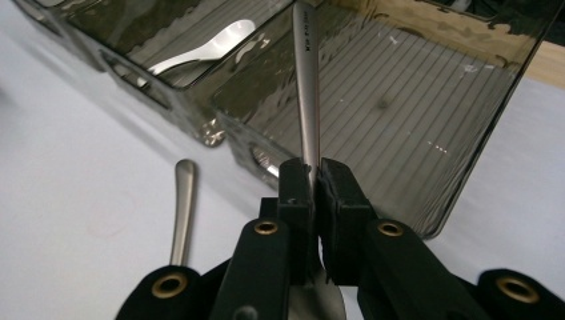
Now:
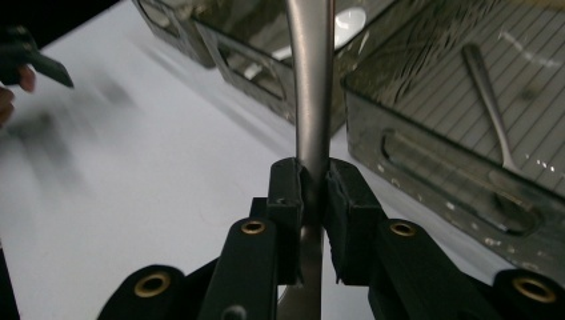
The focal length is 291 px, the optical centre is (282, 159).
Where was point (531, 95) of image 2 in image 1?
[384, 105]
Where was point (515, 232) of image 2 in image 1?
hidden
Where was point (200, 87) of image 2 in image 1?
[91, 91]
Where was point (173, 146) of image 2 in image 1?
[59, 156]
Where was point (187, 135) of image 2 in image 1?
[75, 144]
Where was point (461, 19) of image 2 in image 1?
[334, 36]
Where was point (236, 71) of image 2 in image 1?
[124, 78]
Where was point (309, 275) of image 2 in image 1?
on the gripper
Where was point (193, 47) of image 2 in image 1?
[79, 49]
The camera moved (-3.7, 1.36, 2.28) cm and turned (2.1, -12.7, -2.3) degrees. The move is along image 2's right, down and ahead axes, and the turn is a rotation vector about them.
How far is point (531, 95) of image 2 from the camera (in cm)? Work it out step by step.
Match in image 1: (384, 105)
Lens distortion: small
Without the rotation = (384, 105) rotated by (-2.1, 12.7, 2.3) degrees = (465, 116)
Disparity in x = 465 - 531 = -66 px
Pixels from centre = 465 - 282 = 183 px
Depth = (focal length × move right - pixels from centre × move ahead) / disparity = (291 × (-3.7) - 183 × 2.28) / (-66) = (-1076.7 - 417.24) / (-66) = -1493.94 / (-66) = 22.6 cm
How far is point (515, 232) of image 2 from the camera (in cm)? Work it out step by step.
Match in image 1: hidden, so can't triangulate
Depth by eye ≈ 14.4 cm
